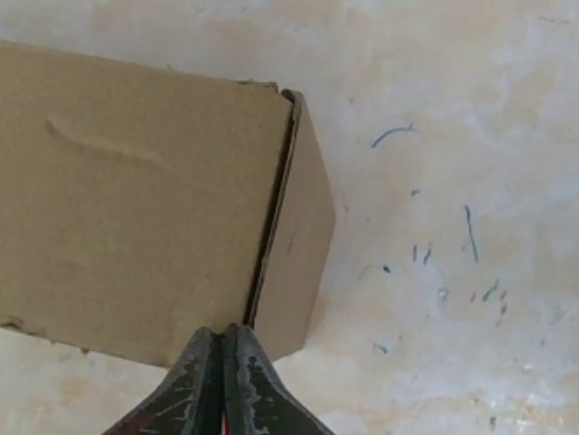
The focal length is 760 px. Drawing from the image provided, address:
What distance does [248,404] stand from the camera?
101 mm

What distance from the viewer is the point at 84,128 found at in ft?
0.515

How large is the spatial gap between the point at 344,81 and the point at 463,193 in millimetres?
72

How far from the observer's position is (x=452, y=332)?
0.323 m

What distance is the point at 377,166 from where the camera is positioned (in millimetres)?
335

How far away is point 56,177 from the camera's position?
0.156 metres

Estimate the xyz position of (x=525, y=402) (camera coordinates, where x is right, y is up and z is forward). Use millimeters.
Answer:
(98, -77, 316)

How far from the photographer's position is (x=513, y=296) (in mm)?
323

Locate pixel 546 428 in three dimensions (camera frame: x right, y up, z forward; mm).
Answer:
(106, -87, 314)

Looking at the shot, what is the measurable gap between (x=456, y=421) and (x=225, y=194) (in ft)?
0.672

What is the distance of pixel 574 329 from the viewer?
31.9cm

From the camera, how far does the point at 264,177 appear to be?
15.3 centimetres

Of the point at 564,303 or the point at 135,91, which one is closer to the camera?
the point at 135,91

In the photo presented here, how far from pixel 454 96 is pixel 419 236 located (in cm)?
6.3

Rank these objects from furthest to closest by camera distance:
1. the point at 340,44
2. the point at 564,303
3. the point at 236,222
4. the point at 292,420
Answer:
the point at 340,44 > the point at 564,303 > the point at 236,222 > the point at 292,420

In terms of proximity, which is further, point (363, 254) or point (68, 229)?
point (363, 254)

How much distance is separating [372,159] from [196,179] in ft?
0.625

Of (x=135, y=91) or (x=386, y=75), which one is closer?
(x=135, y=91)

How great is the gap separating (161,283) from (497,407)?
0.211 meters

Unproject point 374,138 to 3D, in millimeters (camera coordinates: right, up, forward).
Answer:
(37, 34, 336)

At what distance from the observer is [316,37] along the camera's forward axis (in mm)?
345

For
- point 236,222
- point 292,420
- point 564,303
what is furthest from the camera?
point 564,303

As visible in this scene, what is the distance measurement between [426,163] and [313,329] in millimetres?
87
